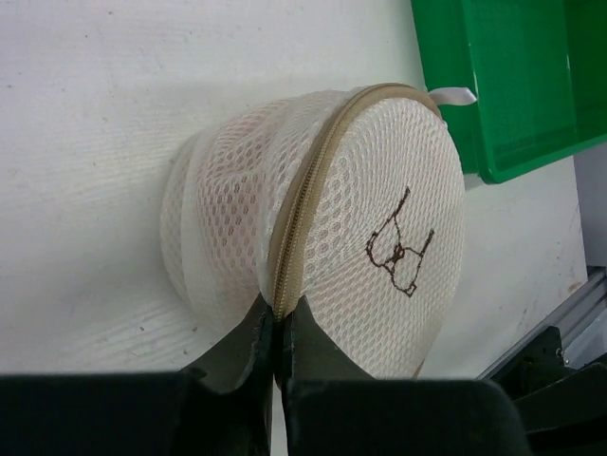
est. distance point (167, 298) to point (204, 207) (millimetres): 100
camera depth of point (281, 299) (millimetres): 116
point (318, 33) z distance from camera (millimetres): 299
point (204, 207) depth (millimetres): 163
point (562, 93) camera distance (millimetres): 539
